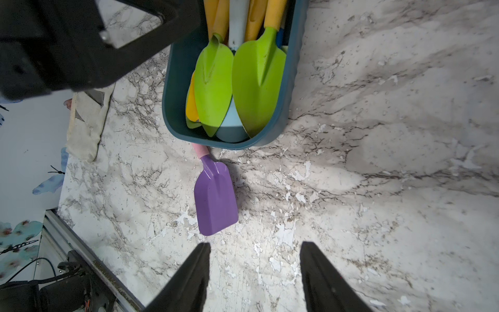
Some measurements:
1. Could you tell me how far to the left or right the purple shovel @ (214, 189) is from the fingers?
Left 5.5 centimeters.
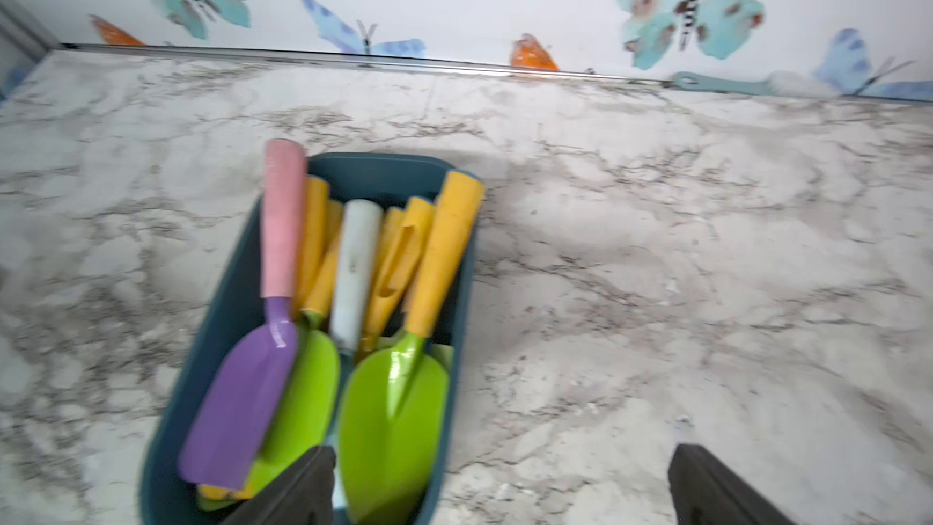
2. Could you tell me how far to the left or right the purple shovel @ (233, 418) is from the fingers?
Left 14.9 centimeters.
